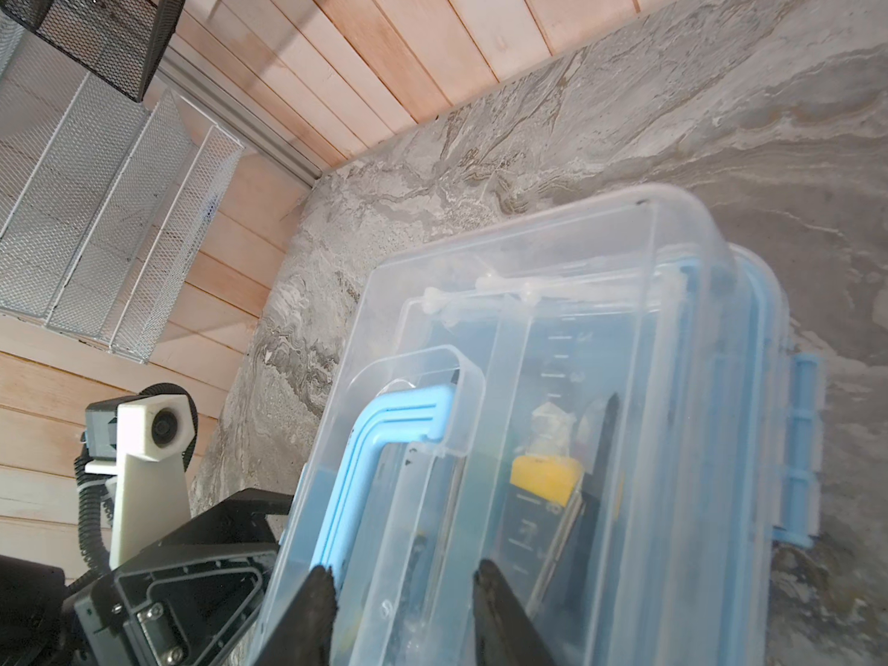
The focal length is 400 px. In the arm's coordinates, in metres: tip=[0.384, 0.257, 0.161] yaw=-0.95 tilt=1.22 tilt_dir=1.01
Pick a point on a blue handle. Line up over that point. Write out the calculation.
Blue handle: at (406, 415)
Going straight down, the gripper lands at: (629, 608)
Error right in the picture ≈ -0.015 m
Error up in the picture ≈ 0.053 m
Picture right, in the arm's axes = (cos(yaw), sin(yaw)) = (cos(-0.95), sin(-0.95)) = (0.582, -0.813)
Picture up, in the arm's axes = (-sin(yaw), cos(yaw)) = (0.813, 0.582)
Move = error right * picture right + error up * picture up = -0.015 * (0.582, -0.813) + 0.053 * (0.813, 0.582) = (0.034, 0.043) m
Target = tip + move = (0.384, 0.257) + (0.034, 0.043) = (0.418, 0.300) m
Distance to move = sqrt(0.034^2 + 0.043^2) = 0.055 m
Lined up to begin with (within 0.02 m)? 0.055 >= 0.02, so no
